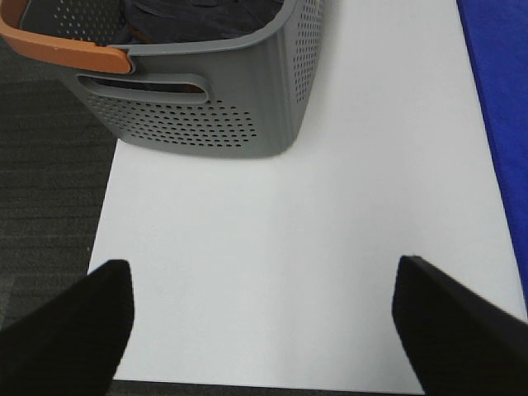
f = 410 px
How far to go forward till I'm level with the grey perforated basket at (253,78)? Use millimetres. Roughly is fine. Say it as you would aloud. Answer: Two hundred thirty-six millimetres.
Is the orange handle grip at (68,53) less than 700 millimetres away from the gripper tips or not? Answer: Yes.
For the gripper to line up with the grey perforated basket at (253,78), what vertical move in the end effector's frame is needed? Use millimetres. Roughly is fine. Say it as you would aloud. Answer: Up by thirty-two millimetres.
Measure the sideways offset of the grey perforated basket at (253,78) from the jaws. Use millimetres. Roughly is fine. Say it as you would aloud. Answer: Left by four millimetres.
